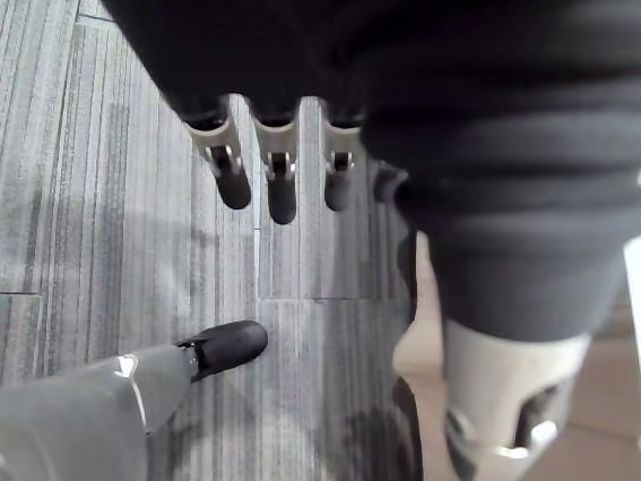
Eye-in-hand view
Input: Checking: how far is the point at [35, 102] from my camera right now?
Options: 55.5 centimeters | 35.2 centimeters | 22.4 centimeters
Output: 55.5 centimeters
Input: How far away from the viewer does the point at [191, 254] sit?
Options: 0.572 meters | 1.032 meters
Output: 0.572 meters
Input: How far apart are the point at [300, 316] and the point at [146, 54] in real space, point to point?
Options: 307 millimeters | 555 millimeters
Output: 555 millimeters
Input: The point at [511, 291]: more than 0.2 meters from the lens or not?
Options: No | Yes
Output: No
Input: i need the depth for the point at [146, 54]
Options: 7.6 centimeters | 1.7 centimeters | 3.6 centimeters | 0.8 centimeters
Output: 7.6 centimeters
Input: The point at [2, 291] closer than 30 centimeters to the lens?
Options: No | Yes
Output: No
